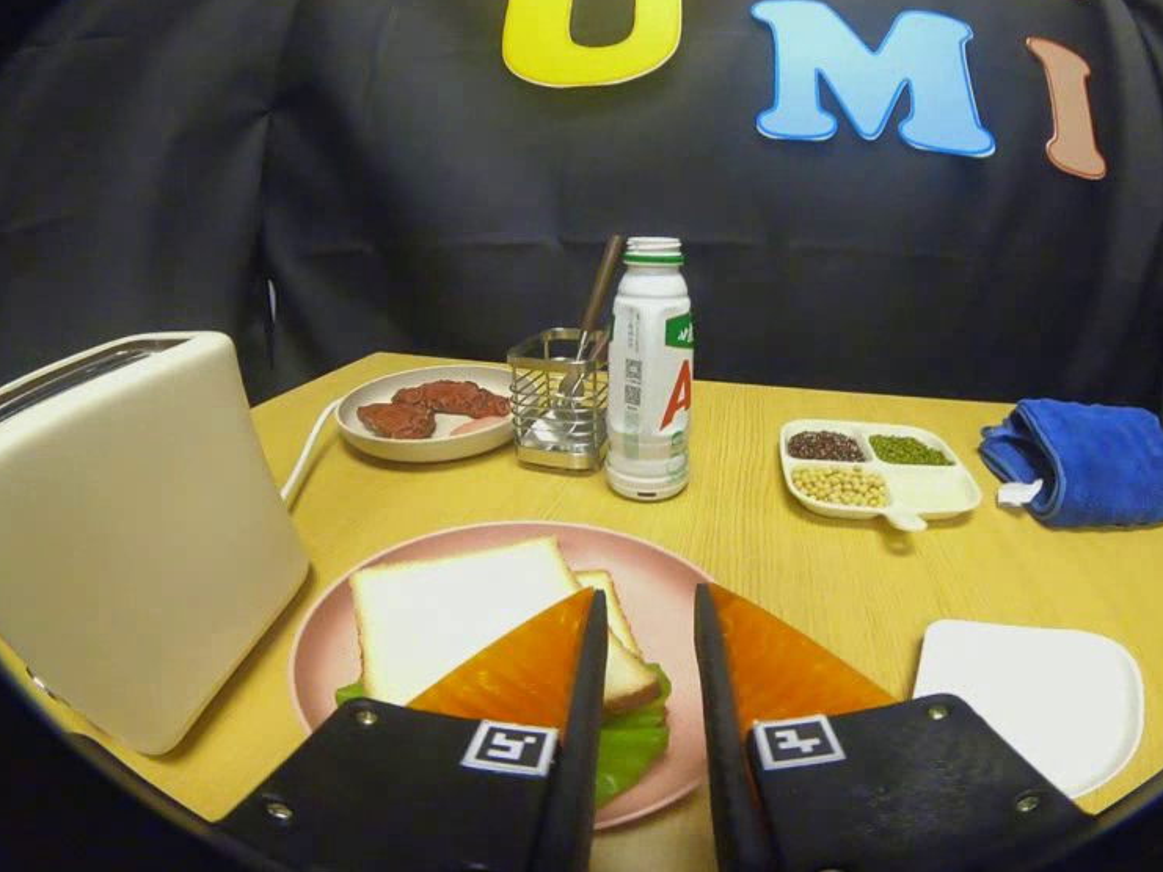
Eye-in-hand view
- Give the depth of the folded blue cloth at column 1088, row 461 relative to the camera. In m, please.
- 0.297 m
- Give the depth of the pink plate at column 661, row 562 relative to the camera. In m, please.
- 0.266 m
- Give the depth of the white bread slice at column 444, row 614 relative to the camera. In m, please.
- 0.147 m
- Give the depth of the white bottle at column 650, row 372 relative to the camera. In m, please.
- 0.337 m
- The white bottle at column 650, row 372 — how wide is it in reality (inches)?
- 2.2 in
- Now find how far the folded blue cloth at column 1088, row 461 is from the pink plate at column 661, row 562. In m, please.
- 0.347 m
